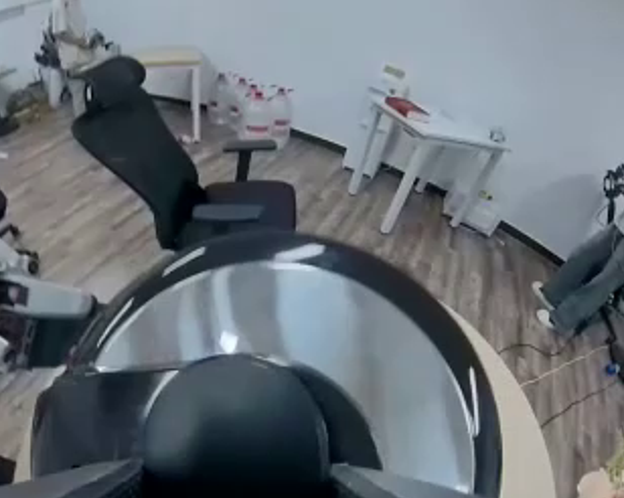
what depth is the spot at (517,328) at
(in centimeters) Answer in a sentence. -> The spot at (517,328) lies at roughly 192.2 centimeters from the camera.
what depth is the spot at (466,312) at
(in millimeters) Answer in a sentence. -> The spot at (466,312) has a depth from the camera of 1897 millimeters.
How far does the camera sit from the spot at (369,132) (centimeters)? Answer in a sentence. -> The z-distance from the camera to the spot at (369,132) is 229.6 centimeters.
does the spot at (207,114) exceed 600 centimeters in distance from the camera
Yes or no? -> No.
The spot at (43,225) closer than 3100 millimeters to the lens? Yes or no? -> Yes.
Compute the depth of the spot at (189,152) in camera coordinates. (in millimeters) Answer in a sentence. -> Looking through the camera, the spot at (189,152) is about 2710 millimeters away.
